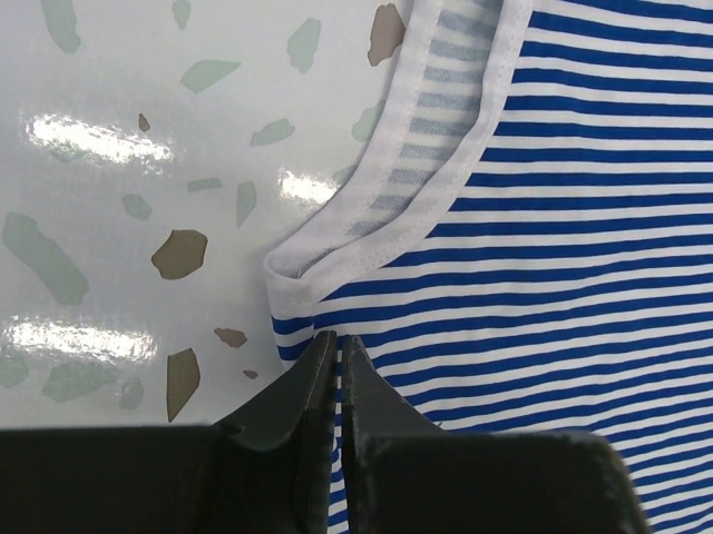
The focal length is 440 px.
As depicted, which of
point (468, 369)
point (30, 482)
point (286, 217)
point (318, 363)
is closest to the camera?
point (30, 482)

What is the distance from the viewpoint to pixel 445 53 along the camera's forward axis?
6.08 inches

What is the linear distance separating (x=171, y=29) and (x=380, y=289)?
0.107m

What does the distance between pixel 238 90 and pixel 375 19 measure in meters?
0.053

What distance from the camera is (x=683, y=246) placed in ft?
0.646

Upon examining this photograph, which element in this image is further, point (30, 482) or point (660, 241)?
point (660, 241)

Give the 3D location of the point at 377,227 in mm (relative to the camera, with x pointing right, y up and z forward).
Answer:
(5, 16, 158)

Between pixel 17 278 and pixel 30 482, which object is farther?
pixel 17 278

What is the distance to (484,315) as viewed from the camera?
0.174 m

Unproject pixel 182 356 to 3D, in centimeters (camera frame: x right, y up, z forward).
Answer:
(-6.2, -3.0, 14.8)

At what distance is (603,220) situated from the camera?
182 mm

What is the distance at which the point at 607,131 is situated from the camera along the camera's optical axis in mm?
177

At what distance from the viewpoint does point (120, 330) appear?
14.2cm

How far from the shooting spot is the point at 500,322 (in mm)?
176

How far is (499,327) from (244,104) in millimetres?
127

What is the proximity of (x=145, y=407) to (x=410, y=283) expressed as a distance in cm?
10.3

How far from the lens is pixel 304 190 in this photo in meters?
0.150

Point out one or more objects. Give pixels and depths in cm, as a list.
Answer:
- striped cloth [557,223]: 17.6 cm
